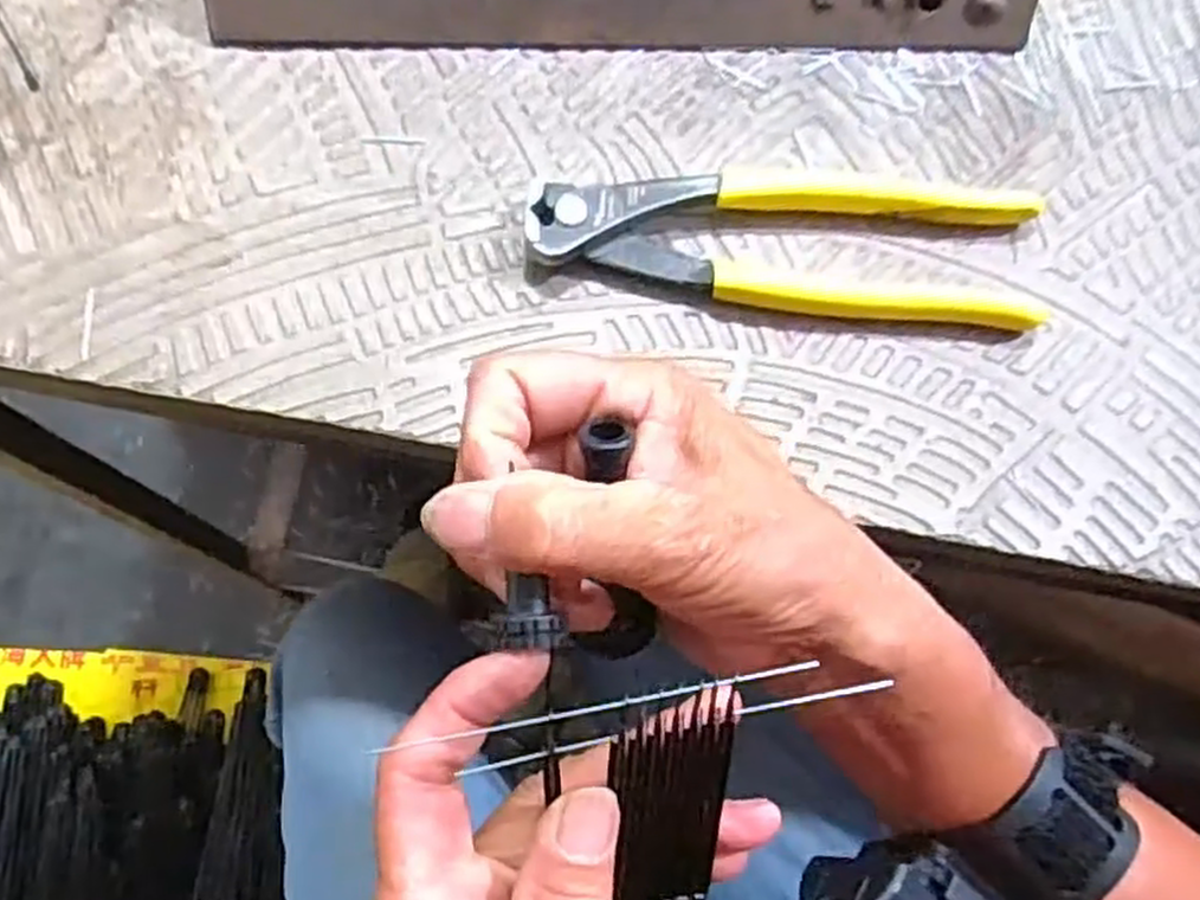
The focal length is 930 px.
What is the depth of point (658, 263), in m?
0.30
